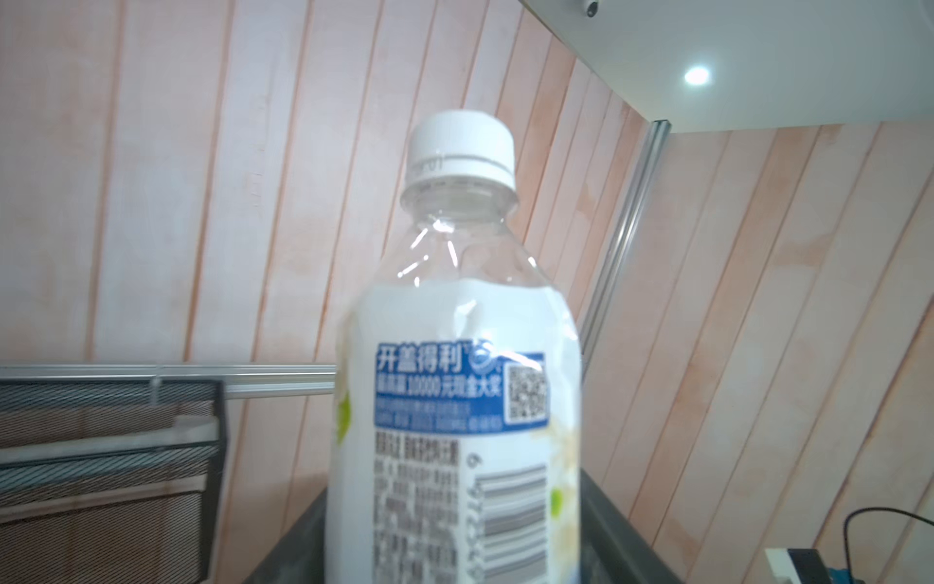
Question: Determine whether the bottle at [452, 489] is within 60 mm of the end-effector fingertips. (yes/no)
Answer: yes

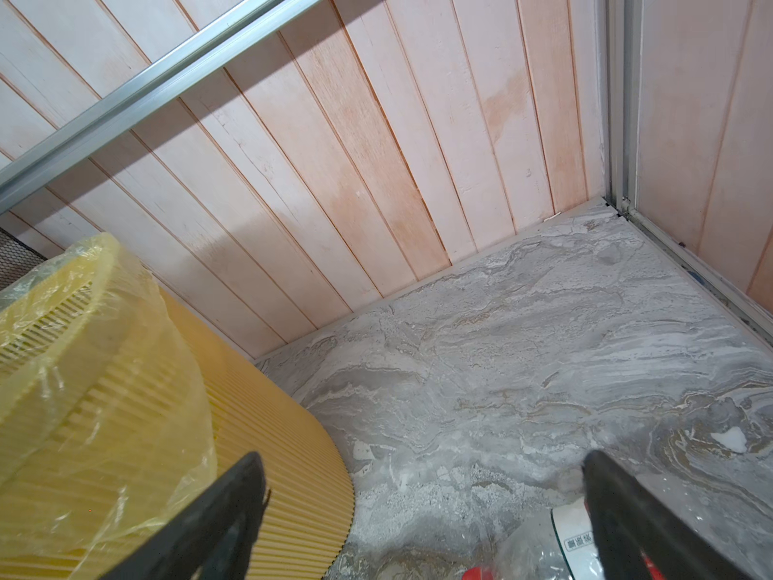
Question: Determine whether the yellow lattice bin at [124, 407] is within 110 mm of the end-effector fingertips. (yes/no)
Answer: no

